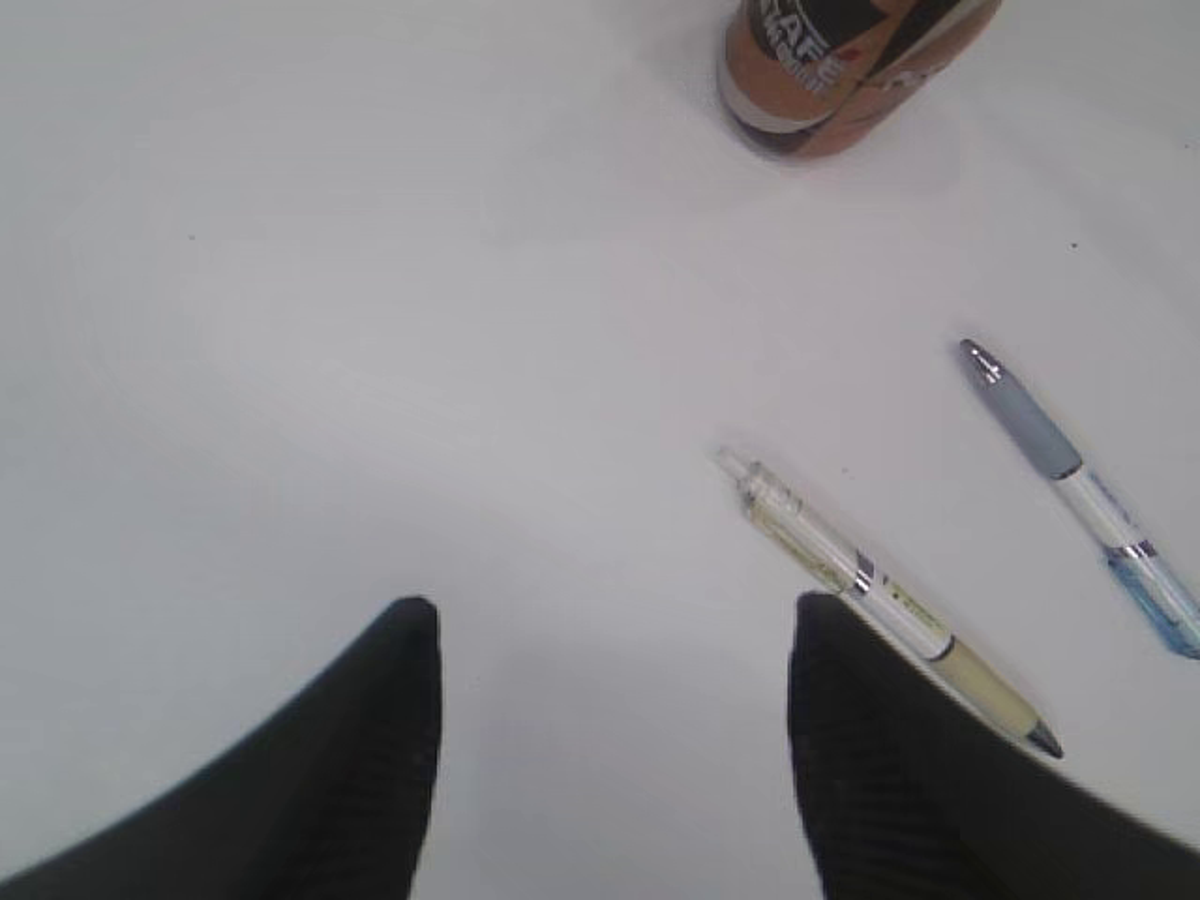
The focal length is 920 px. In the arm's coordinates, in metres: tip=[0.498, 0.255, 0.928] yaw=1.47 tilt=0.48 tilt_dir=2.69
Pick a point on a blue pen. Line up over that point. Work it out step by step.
Blue pen: at (1144, 572)
Spot straight below the gripper: (511, 564)
Gap right in the image ~ 0.212 m
Gap up in the image ~ -0.002 m
Image right, in the arm's axes = (cos(yaw), sin(yaw)) = (cos(1.47), sin(1.47)) = (0.101, 0.995)
Image up, in the arm's axes = (-sin(yaw), cos(yaw)) = (-0.995, 0.101)
Move = gap right * image right + gap up * image up = 0.212 * (0.101, 0.995) + (-0.002) * (-0.995, 0.101) = (0.023, 0.211) m
Target = tip + move = (0.498, 0.255) + (0.023, 0.211) = (0.521, 0.466) m
Length of the move = sqrt(0.023**2 + 0.211**2) = 0.212 m
Lined up already (within 0.02 m)? 0.212 >= 0.02, so no
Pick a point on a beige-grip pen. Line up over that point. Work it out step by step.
Beige-grip pen: at (773, 505)
Spot straight below the gripper: (511, 564)
Gap right in the image ~ 0.081 m
Gap up in the image ~ 0.019 m
Image right, in the arm's axes = (cos(yaw), sin(yaw)) = (cos(1.47), sin(1.47)) = (0.101, 0.995)
Image up, in the arm's axes = (-sin(yaw), cos(yaw)) = (-0.995, 0.101)
Move = gap right * image right + gap up * image up = 0.081 * (0.101, 0.995) + 0.019 * (-0.995, 0.101) = (-0.011, 0.083) m
Target = tip + move = (0.498, 0.255) + (-0.011, 0.083) = (0.487, 0.338) m
Length of the move = sqrt((-0.011)**2 + 0.083**2) = 0.084 m
Lined up already (within 0.02 m)? 0.084 >= 0.02, so no
